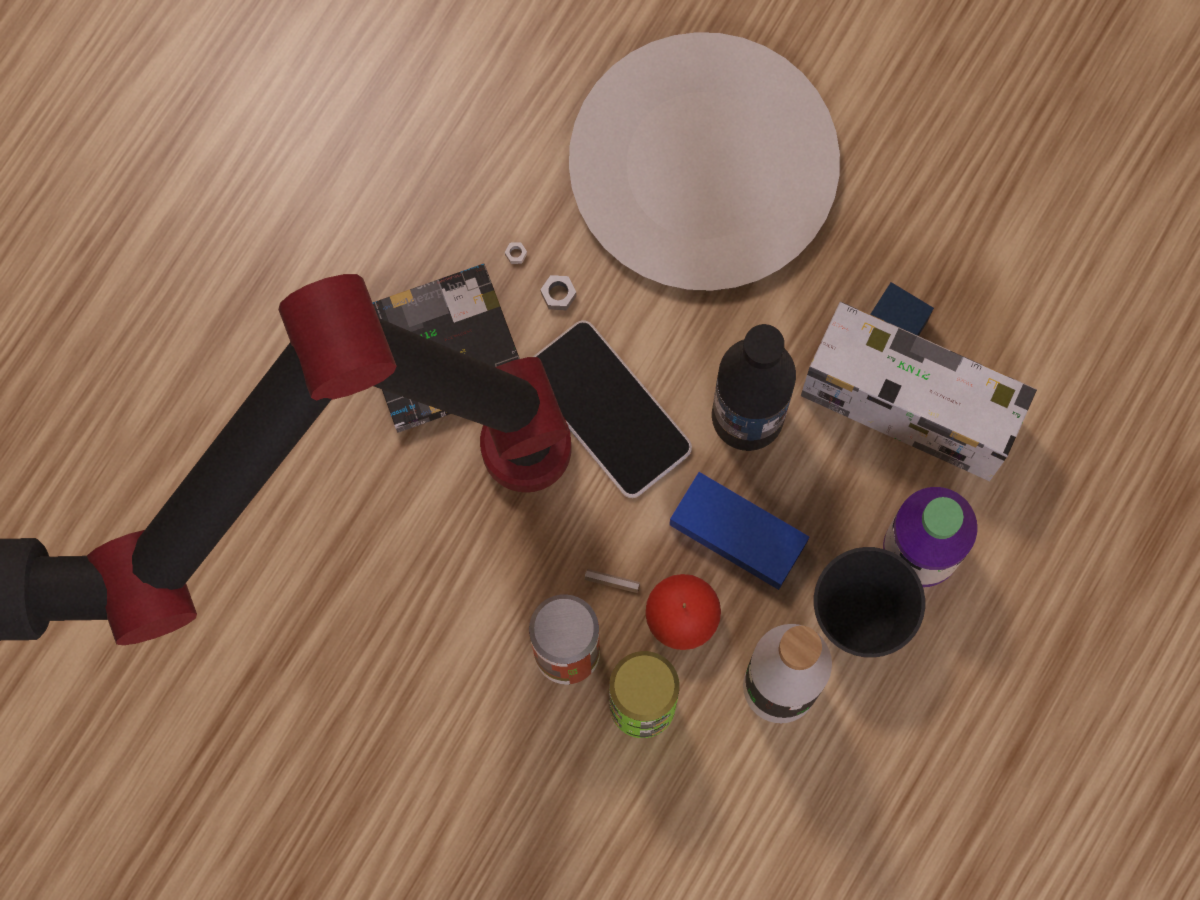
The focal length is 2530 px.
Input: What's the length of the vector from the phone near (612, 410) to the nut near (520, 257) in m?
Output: 0.15 meters
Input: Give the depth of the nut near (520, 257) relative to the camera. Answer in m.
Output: 2.11 meters
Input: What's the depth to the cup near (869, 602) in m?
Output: 2.05 meters
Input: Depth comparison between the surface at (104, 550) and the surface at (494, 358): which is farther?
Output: The surface at (494, 358)
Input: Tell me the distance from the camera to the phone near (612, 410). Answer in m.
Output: 2.08 meters
